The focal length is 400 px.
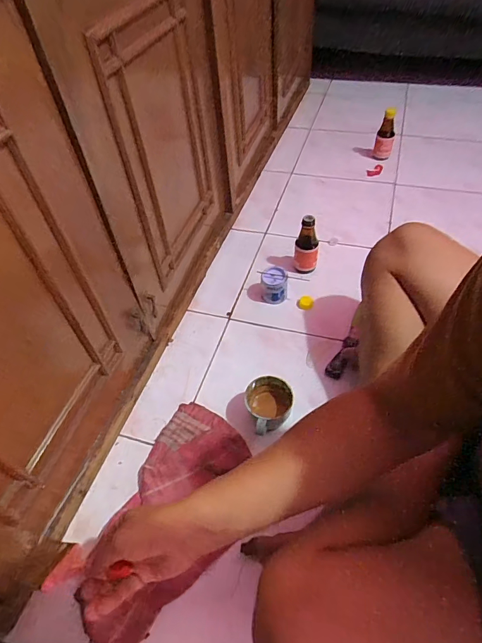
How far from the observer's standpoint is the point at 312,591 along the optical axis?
1.245 feet

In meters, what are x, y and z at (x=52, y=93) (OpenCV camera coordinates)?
(-0.214, -0.259, 0.451)

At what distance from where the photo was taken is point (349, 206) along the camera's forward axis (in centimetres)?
111.9

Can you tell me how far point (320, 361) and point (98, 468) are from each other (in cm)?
43.6

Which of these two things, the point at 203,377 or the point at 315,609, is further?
the point at 203,377

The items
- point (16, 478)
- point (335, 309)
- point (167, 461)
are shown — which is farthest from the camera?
point (335, 309)

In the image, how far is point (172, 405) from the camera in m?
0.735

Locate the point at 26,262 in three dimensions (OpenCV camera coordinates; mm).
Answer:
(-247, -68, 459)

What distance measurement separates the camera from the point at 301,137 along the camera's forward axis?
4.638ft

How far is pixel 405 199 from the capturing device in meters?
1.147

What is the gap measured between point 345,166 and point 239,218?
0.457m

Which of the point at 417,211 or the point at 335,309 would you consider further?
the point at 417,211

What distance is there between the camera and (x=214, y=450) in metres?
0.643

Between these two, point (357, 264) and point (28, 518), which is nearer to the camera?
point (28, 518)

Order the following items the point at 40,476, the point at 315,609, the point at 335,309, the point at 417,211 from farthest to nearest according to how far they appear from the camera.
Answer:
the point at 417,211 → the point at 335,309 → the point at 40,476 → the point at 315,609

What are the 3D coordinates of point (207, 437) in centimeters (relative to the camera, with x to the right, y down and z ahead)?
(-5.5, 19.4, 66.4)

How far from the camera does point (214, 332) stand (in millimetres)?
833

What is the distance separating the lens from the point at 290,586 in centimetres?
38.3

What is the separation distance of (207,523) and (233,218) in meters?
0.852

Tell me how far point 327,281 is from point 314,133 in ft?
2.494

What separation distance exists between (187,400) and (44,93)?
515 mm

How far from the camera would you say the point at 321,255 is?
0.961 m

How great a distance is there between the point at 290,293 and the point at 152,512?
1.837 feet
